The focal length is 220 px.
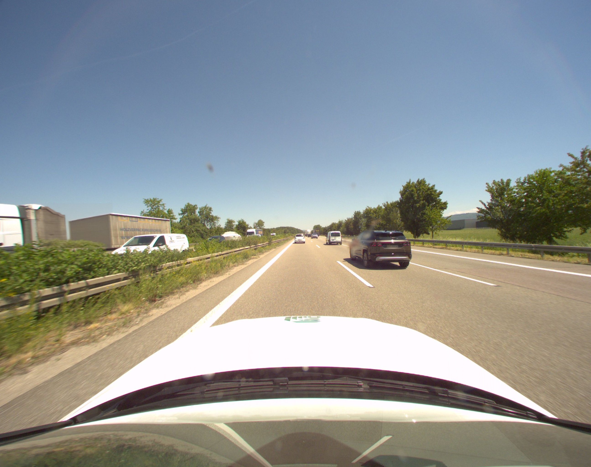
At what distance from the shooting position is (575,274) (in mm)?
7618

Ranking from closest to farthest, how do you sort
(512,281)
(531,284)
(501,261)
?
1. (531,284)
2. (512,281)
3. (501,261)

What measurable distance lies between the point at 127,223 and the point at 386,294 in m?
23.4

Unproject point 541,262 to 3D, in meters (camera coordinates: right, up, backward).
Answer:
(11.62, -1.43, -10.61)

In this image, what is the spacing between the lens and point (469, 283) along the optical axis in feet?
21.0

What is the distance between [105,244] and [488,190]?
35.1 m

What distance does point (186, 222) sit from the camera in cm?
5264

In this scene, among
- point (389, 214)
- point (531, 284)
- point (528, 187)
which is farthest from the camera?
point (389, 214)

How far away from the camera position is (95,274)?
426 cm

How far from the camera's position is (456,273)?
8117 mm

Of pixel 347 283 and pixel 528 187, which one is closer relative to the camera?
pixel 347 283

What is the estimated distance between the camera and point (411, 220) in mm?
34382

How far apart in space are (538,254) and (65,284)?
20444 mm

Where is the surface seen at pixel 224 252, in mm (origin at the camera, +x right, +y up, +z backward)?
(-3731, -976, -11018)

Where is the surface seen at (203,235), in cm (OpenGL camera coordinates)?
(-2481, -88, -5724)

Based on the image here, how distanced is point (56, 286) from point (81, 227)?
56.1ft

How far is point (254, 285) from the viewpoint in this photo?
6.55 m

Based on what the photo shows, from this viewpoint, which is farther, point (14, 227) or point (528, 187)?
point (528, 187)

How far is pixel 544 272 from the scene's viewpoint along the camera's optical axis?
8.12m

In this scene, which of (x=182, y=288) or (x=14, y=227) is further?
(x=14, y=227)

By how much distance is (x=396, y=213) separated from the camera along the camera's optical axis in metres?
46.0

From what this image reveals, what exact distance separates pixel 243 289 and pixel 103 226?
18485mm

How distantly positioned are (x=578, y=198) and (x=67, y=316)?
22.9 m
